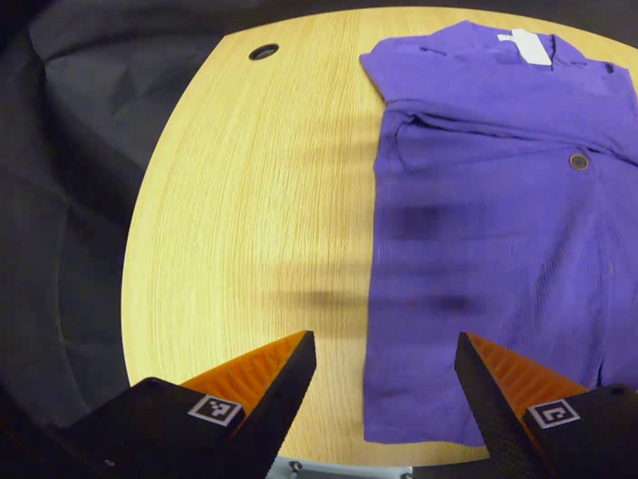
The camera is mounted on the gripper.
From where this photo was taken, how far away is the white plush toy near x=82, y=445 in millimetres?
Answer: No white plush toy in view.
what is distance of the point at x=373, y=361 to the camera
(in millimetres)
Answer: 228 millimetres.
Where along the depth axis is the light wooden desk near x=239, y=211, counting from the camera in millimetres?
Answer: 319 millimetres.
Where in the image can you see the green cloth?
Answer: No green cloth in view.
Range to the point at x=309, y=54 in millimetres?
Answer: 380 millimetres.
